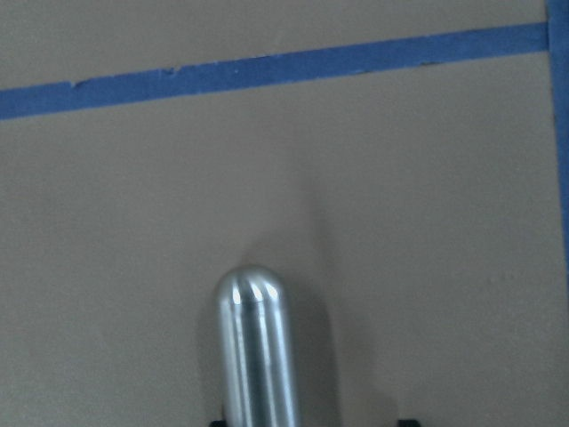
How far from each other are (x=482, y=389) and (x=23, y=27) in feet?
0.665

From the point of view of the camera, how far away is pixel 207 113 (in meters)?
0.139

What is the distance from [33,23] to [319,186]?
4.28 inches

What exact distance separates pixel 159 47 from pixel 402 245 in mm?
107

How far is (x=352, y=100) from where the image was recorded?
0.464 feet

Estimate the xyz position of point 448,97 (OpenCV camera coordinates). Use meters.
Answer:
(0.056, -0.041, 0.143)

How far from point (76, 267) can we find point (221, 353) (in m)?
0.058

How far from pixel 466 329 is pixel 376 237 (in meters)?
0.048

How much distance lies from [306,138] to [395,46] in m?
0.043

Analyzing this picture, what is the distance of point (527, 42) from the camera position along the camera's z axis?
0.143 m

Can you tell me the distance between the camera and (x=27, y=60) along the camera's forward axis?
136 millimetres

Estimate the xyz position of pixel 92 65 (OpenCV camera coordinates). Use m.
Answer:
(-0.064, -0.050, 0.137)

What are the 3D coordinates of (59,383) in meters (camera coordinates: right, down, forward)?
(-0.080, 0.060, 0.146)

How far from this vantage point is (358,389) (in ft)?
0.491

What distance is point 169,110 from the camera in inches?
5.47

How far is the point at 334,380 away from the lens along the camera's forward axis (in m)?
0.149

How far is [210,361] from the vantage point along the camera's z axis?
0.147m

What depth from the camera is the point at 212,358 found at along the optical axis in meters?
0.147
